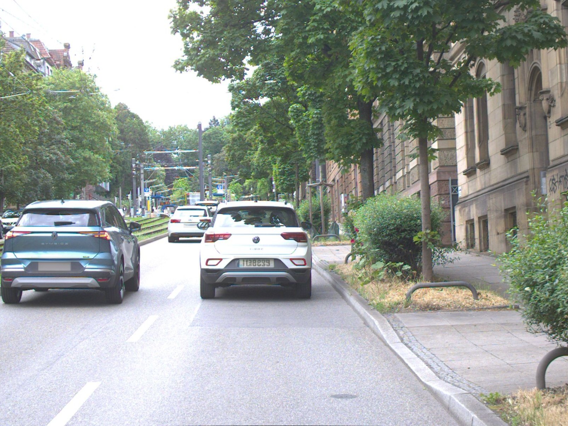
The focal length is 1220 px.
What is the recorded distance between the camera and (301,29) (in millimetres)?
21913

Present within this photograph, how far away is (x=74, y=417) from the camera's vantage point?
29.0 feet

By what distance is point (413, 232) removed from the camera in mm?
16914

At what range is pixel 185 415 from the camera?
884 centimetres

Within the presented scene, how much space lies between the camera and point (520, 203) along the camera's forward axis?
24.2 meters

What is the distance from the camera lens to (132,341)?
539 inches

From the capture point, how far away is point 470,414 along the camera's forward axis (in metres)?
8.25

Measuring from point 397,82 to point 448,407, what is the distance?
7.29 m

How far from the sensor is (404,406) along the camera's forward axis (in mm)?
9313

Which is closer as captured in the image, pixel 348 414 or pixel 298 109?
pixel 348 414

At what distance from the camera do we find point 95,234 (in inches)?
671

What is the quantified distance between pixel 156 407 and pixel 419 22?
720 centimetres

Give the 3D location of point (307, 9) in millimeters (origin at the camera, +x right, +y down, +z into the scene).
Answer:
(422, -3584, 21504)

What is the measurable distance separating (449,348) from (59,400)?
4.47 meters

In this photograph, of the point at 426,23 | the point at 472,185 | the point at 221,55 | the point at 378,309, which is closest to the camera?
the point at 426,23

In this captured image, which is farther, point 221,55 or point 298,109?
point 298,109

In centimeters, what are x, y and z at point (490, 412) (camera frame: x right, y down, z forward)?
(137, 132, 813)

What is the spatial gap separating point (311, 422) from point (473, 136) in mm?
22158

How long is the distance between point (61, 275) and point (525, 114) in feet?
38.6

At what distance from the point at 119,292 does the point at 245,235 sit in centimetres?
211

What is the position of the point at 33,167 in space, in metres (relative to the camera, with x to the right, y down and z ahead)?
(-16.28, -2.93, 78.73)

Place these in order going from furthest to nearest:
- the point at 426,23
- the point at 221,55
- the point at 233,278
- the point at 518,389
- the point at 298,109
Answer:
the point at 298,109
the point at 221,55
the point at 233,278
the point at 426,23
the point at 518,389

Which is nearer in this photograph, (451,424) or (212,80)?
(451,424)
